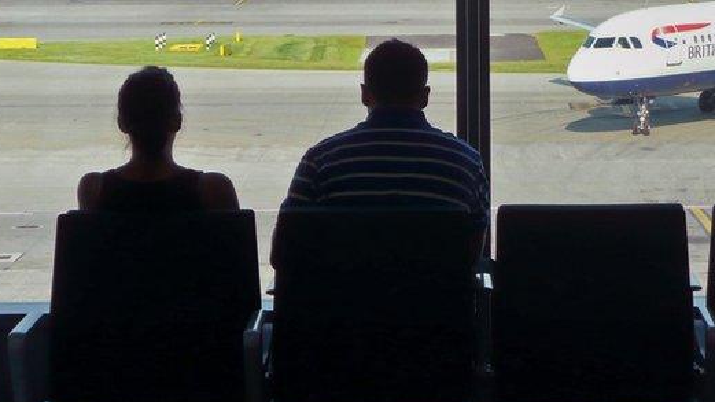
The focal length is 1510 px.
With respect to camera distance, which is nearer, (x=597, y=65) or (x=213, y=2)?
(x=213, y=2)

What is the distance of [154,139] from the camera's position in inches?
145

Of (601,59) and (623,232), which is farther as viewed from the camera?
(601,59)

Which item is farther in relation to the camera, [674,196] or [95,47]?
[674,196]

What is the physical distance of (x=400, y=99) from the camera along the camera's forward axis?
3712 mm

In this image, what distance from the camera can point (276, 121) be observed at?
7.30 meters

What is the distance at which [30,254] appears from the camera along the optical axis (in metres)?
7.37

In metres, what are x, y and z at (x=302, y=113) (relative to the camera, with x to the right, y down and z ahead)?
(-0.26, -0.42, 7.27)

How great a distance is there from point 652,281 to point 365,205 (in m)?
0.72

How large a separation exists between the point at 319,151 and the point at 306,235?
15.3 inches

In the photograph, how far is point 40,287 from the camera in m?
6.66

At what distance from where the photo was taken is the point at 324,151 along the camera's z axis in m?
3.72

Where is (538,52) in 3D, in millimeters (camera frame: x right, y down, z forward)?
(738, -604, 6123)

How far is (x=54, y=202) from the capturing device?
728 centimetres

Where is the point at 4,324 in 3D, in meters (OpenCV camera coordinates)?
(-1.16, 0.41, 5.08)

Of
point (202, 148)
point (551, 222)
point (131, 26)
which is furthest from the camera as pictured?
point (202, 148)

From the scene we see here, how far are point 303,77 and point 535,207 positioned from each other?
11.2 feet

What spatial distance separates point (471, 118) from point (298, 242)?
1.80 metres

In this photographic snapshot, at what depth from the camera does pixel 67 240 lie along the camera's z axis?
11.5 feet

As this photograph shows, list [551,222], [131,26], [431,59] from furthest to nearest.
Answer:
[131,26] → [431,59] → [551,222]

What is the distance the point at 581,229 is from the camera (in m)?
3.42

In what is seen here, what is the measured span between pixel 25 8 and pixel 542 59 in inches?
81.0

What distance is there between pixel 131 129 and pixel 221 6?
7.85 ft
